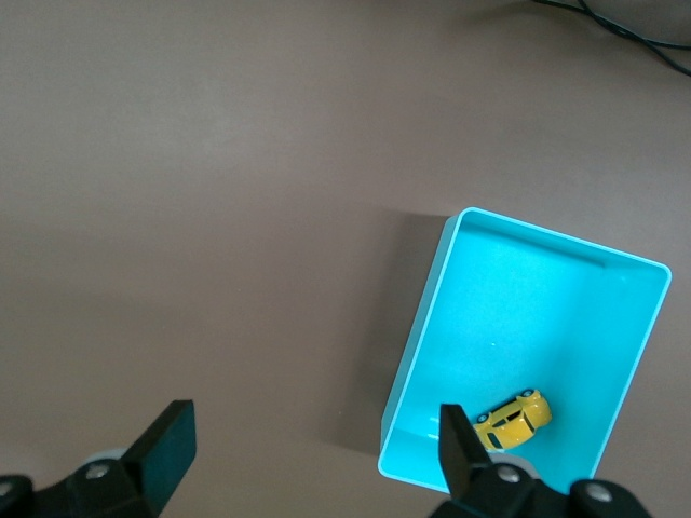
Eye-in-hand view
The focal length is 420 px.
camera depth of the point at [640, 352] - 43 centimeters.
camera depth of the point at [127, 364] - 57 centimeters.
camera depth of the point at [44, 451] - 59 centimeters.
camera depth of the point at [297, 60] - 53 centimeters.
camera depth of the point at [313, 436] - 58 centimeters.
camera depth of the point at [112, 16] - 53 centimeters.
